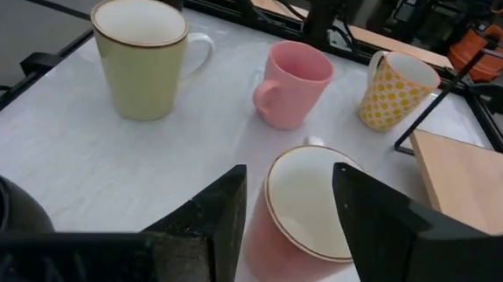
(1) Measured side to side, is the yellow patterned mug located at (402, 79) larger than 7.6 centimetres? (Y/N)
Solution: Y.
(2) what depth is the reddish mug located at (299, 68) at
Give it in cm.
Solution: It's 39.4 centimetres away.
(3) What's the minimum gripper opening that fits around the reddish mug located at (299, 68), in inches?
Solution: About 3.0 inches across.
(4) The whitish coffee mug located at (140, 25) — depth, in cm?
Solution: Roughly 28.7 centimetres.
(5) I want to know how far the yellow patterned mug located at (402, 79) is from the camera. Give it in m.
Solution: Approximately 0.382 metres.
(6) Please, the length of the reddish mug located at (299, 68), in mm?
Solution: That's around 119 millimetres.
